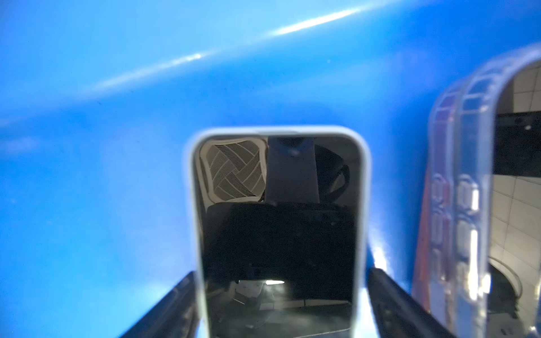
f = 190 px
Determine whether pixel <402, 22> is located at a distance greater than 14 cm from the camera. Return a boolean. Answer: False
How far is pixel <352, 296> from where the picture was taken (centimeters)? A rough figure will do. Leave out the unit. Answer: 9
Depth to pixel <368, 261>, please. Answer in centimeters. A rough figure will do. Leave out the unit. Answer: 9
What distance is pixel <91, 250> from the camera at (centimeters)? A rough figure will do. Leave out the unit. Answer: 9
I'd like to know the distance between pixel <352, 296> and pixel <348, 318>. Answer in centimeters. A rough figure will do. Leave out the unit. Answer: 1
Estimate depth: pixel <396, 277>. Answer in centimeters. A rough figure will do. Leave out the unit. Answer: 9
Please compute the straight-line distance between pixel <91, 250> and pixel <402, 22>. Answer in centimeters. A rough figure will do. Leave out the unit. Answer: 17
